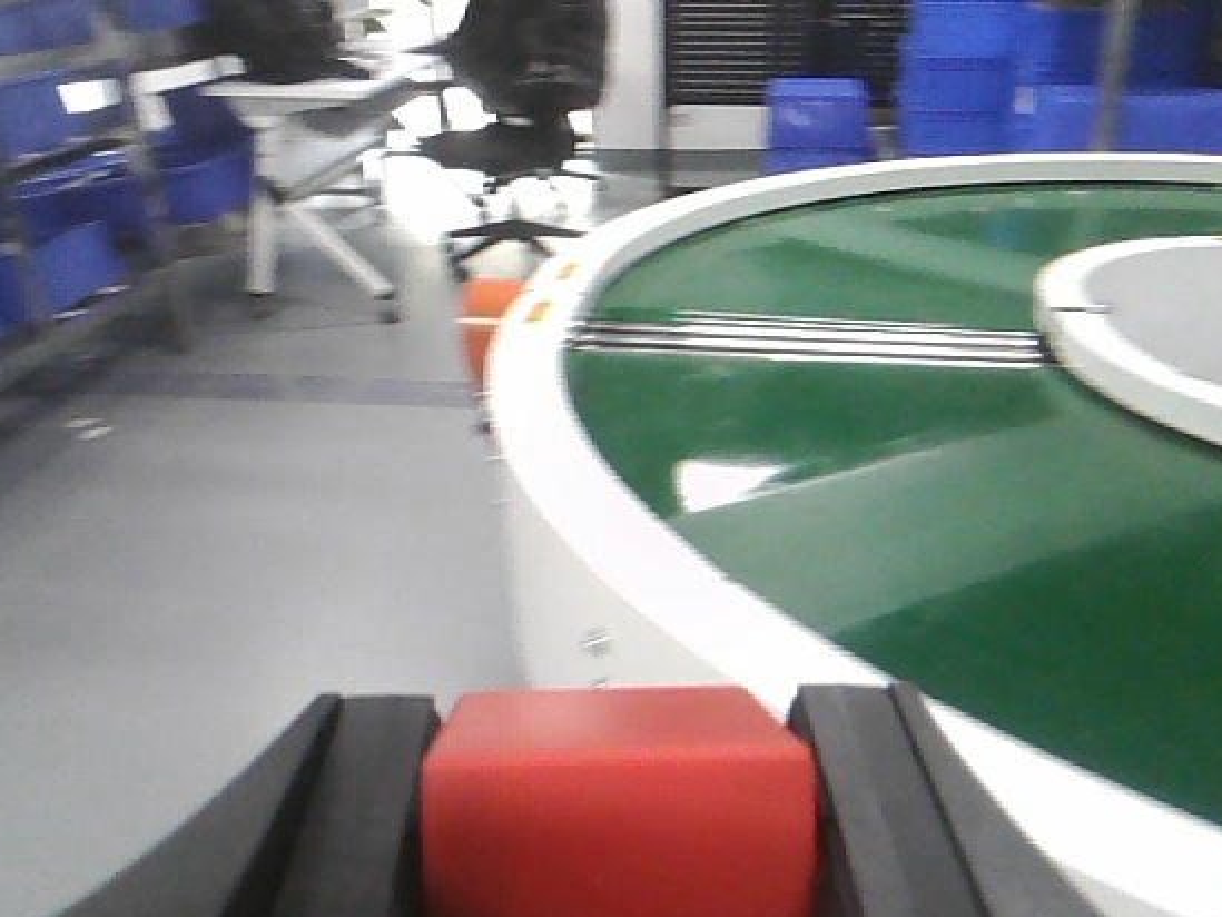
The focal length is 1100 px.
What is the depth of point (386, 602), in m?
2.173
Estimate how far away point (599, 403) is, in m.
0.998
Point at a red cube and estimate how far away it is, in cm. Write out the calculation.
Pixel: (615, 855)
Edge pixels: (424, 876), (815, 876)
Size in pixels = 815 - 424 = 391 px
Actual size ~ 3.4 cm
Depth = focal length * actual size / size in pixels = 1100 * 3.4 / 391 = 9.6 cm
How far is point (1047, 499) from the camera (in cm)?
82.1
